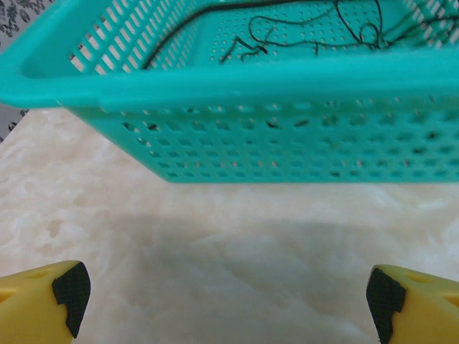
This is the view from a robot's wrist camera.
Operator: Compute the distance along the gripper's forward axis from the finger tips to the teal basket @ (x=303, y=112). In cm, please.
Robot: Around 3.4 centimetres.
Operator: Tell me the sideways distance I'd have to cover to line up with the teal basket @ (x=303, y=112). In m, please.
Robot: Right 0.028 metres.
